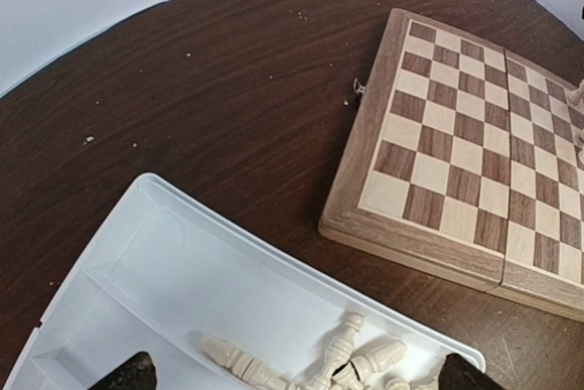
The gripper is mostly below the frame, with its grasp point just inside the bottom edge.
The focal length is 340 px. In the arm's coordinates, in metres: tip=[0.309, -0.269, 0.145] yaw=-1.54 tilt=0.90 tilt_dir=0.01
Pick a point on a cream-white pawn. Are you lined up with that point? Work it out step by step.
Cream-white pawn: at (249, 368)
Spot straight below the gripper: (293, 368)
Gap right in the image: about -0.029 m
Gap up in the image: about 0.000 m
Image right, in the arm's axes = (cos(yaw), sin(yaw)) = (cos(-1.54), sin(-1.54)) = (0.031, -1.000)
Image up, in the arm's axes = (-sin(yaw), cos(yaw)) = (1.000, 0.031)
Move = gap right * image right + gap up * image up = -0.029 * (0.031, -1.000) + 0.000 * (1.000, 0.031) = (-0.001, 0.029) m
New position = tip + move = (0.309, -0.269) + (-0.001, 0.029) = (0.308, -0.240) m
Distance to move = sqrt((-0.001)^2 + 0.029^2) = 0.029 m
Lined up (within 0.02 m)? 0.029 >= 0.02, so no
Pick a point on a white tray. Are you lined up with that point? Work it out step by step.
White tray: at (168, 271)
Spot straight below the gripper: (293, 368)
Gap right in the image: about -0.093 m
Gap up in the image: about 0.065 m
Image right, in the arm's axes = (cos(yaw), sin(yaw)) = (cos(-1.54), sin(-1.54)) = (0.031, -1.000)
Image up, in the arm's axes = (-sin(yaw), cos(yaw)) = (1.000, 0.031)
Move = gap right * image right + gap up * image up = -0.093 * (0.031, -1.000) + 0.065 * (1.000, 0.031) = (0.062, 0.095) m
New position = tip + move = (0.309, -0.269) + (0.062, 0.095) = (0.371, -0.174) m
Distance to move = sqrt(0.062^2 + 0.095^2) = 0.113 m
Lined up (within 0.02 m)? 0.113 >= 0.02, so no
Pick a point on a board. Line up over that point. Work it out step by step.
Board: at (463, 185)
Spot straight below the gripper: (293, 368)
Gap right in the image: about 0.133 m
Gap up in the image: about 0.129 m
Image right, in the arm's axes = (cos(yaw), sin(yaw)) = (cos(-1.54), sin(-1.54)) = (0.031, -1.000)
Image up, in the arm's axes = (-sin(yaw), cos(yaw)) = (1.000, 0.031)
Move = gap right * image right + gap up * image up = 0.133 * (0.031, -1.000) + 0.129 * (1.000, 0.031) = (0.133, -0.129) m
New position = tip + move = (0.309, -0.269) + (0.133, -0.129) = (0.442, -0.398) m
Distance to move = sqrt(0.133^2 + (-0.129)^2) = 0.185 m
Lined up to begin with (within 0.02 m)? 0.185 >= 0.02, so no
